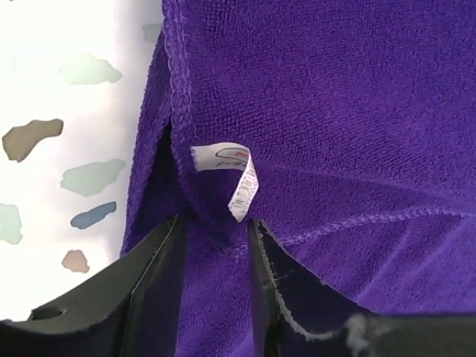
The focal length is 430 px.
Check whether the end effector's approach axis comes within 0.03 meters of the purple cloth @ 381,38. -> No.
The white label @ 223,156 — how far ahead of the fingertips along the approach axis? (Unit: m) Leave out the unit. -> 0.012
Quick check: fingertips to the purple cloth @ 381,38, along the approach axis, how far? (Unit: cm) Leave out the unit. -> 5.0
